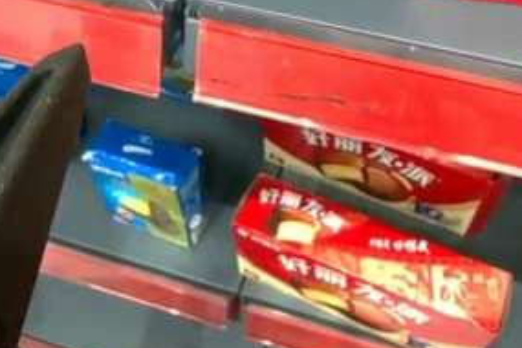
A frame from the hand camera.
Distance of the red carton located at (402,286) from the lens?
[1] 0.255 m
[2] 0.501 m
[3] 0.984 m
[2] 0.501 m
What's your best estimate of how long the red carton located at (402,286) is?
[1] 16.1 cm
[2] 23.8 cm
[2] 23.8 cm
